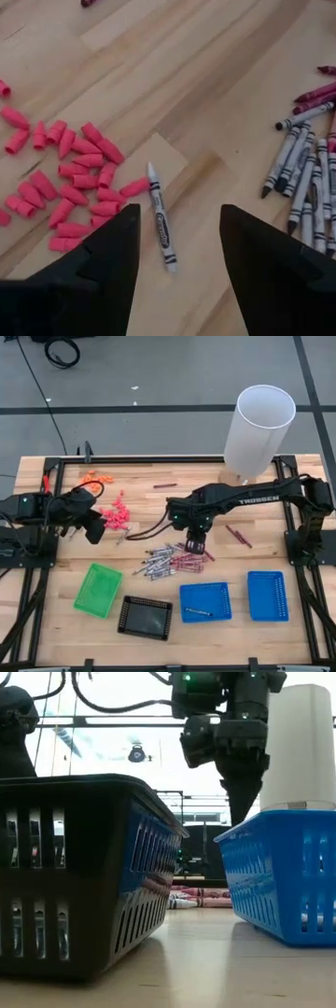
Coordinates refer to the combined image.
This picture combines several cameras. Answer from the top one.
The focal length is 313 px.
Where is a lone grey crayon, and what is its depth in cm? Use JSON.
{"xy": [160, 228], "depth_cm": 25.6}
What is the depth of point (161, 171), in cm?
27.8
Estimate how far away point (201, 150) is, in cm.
29.4
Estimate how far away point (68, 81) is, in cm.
28.5
